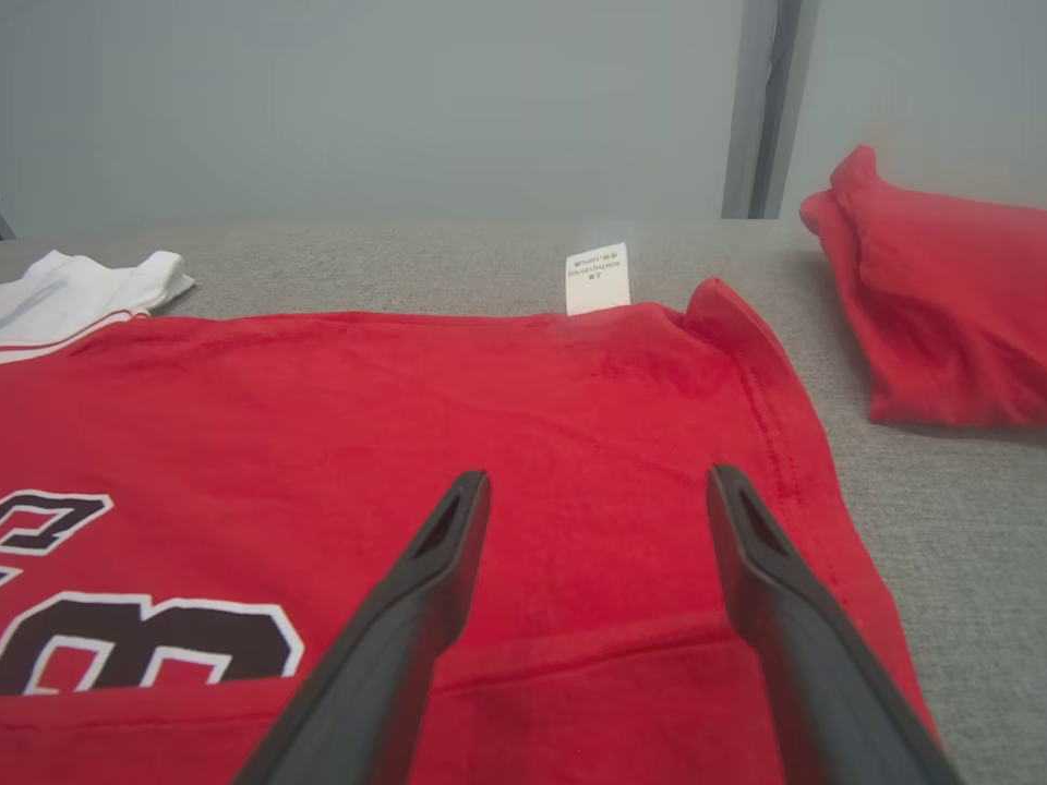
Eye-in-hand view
Taking the camera as the origin, where is the white label? Express it as x, y, z in inches along x right, y down, z forward.
Answer: (0.1, -2.7, 8.5)
